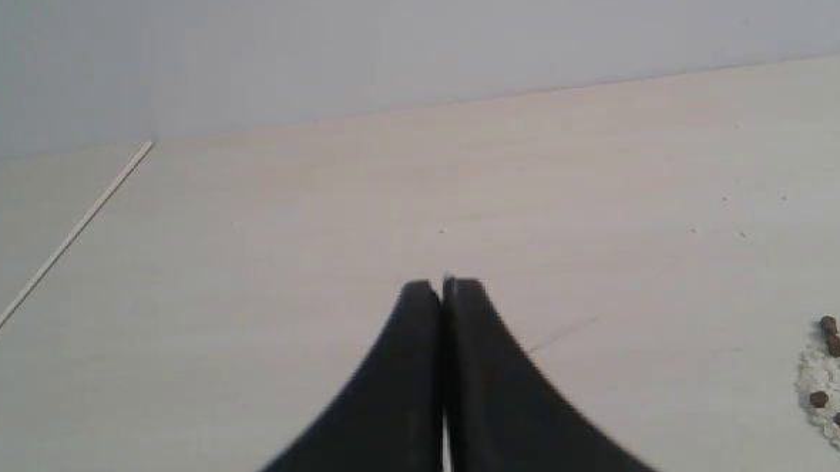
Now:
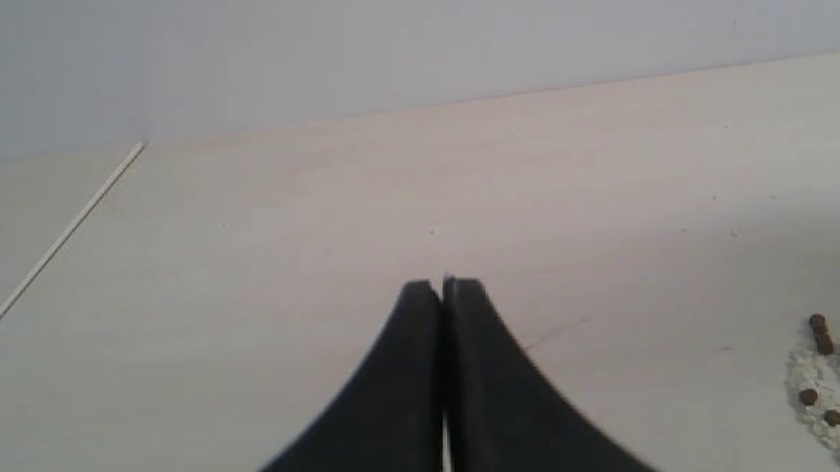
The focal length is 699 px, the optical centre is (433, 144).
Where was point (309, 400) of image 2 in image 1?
[315, 398]
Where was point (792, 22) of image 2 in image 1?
[803, 22]
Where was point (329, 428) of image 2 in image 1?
on the gripper
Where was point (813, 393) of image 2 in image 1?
[824, 395]
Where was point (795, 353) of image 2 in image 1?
[805, 355]
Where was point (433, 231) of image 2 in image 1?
[440, 230]
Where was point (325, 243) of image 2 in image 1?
[332, 242]
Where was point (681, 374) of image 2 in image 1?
[689, 375]
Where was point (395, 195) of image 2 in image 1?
[402, 194]
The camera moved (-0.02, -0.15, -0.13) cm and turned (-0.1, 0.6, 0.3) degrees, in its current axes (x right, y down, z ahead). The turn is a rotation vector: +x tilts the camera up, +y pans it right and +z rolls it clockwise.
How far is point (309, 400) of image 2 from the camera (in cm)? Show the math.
In image 1: (315, 398)
Lens distortion: small
Corrected for the turn = (315, 398) rotated by (0.1, -0.6, -0.3) degrees = (309, 398)
Disparity in y = 398 - 400 = -2 px, too small to triangulate
Estimated depth ≈ 39.0 cm
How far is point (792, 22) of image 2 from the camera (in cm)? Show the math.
In image 1: (803, 22)
Lens distortion: small
Corrected for the turn = (803, 22) rotated by (0.1, -0.6, -0.3) degrees = (793, 20)
Disparity in y = 20 - 22 = -2 px, too small to triangulate
Estimated depth ≈ 66.6 cm
